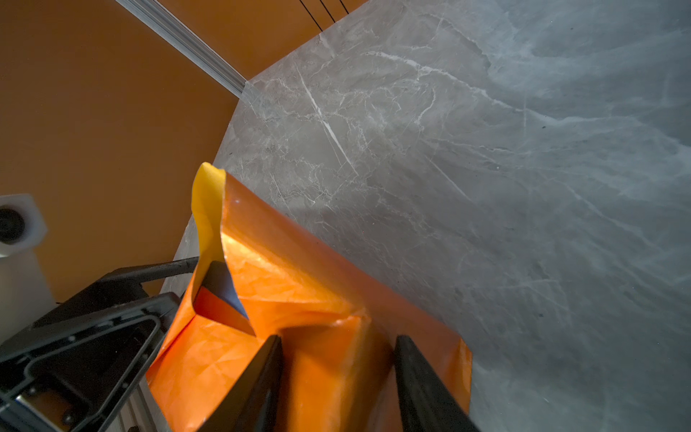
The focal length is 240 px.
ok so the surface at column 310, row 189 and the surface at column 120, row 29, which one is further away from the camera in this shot surface at column 120, row 29
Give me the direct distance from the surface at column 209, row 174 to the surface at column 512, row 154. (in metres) 0.217
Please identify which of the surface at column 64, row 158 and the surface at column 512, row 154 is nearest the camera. surface at column 512, row 154
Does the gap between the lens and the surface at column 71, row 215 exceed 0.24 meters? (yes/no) yes
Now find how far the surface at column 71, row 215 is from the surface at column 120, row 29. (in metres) 0.397
